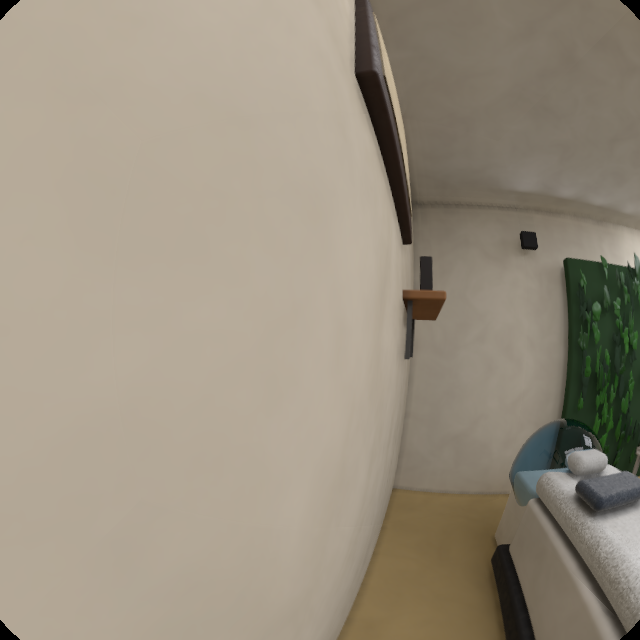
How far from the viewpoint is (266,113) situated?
117 mm

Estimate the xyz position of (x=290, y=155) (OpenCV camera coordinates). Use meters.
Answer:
(-0.019, -0.106, 0.147)

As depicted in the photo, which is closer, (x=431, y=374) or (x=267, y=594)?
(x=267, y=594)

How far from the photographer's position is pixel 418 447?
222.5cm

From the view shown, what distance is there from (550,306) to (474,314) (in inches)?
33.91

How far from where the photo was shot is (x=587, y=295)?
158.7 cm

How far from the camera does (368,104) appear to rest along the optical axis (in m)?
0.37

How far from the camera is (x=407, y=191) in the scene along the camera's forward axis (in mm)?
803

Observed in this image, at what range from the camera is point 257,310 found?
0.420 ft

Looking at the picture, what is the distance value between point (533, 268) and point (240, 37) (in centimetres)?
291.7

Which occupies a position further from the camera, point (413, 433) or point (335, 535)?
point (413, 433)

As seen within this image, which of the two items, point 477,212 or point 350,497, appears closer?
point 350,497

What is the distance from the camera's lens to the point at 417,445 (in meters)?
2.23

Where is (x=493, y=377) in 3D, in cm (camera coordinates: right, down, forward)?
(161.5, 53.5, 205.7)

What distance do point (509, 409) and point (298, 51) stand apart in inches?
109.03

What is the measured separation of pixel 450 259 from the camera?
2.34m

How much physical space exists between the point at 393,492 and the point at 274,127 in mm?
2817

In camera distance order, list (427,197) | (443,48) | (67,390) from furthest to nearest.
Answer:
(427,197)
(443,48)
(67,390)

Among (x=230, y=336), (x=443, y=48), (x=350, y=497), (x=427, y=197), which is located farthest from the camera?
(x=427, y=197)

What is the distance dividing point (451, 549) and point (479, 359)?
1.66 metres

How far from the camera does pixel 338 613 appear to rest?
0.45 meters

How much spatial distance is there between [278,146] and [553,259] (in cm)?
303.9

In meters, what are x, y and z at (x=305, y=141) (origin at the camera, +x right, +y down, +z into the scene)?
(-0.011, -0.132, 0.165)
